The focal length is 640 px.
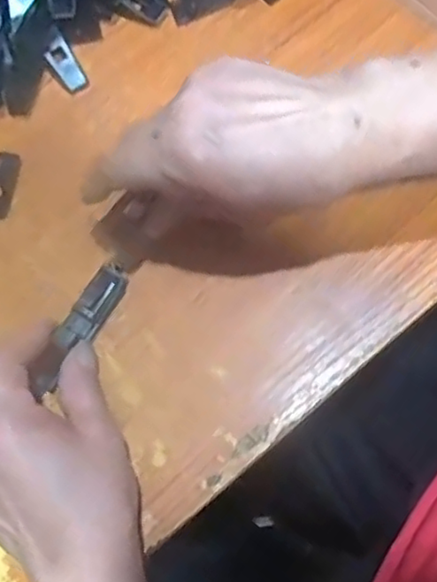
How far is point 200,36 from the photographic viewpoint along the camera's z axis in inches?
16.61

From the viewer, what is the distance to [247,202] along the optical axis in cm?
29.2

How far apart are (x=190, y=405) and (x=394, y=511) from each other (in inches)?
8.42

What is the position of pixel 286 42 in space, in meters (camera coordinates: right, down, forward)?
(0.044, -0.160, 0.413)

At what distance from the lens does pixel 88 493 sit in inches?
11.35

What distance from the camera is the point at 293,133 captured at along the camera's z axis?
28.2 centimetres

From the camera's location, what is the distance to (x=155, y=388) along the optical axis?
13.92 inches

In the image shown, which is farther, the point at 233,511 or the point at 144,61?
the point at 233,511

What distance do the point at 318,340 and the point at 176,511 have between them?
11.7 cm

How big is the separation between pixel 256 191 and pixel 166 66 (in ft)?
0.556

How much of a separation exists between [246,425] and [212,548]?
16.2 centimetres

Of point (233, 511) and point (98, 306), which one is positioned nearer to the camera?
point (98, 306)

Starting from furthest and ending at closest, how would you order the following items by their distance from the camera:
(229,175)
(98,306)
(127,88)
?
(127,88) → (98,306) → (229,175)

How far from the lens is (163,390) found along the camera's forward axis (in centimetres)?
35.3

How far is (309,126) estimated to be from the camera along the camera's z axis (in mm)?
282

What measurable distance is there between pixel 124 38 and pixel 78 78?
0.135ft

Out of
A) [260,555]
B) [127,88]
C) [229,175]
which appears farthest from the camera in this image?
[260,555]

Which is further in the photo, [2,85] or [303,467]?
[303,467]

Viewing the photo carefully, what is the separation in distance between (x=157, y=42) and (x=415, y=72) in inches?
7.90

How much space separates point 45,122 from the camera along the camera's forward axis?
0.414 m

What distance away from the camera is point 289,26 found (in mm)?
416

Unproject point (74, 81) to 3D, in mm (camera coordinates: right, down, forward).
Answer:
(-92, -134, 418)

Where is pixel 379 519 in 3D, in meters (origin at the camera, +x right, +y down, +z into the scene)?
(0.120, 0.170, 0.470)
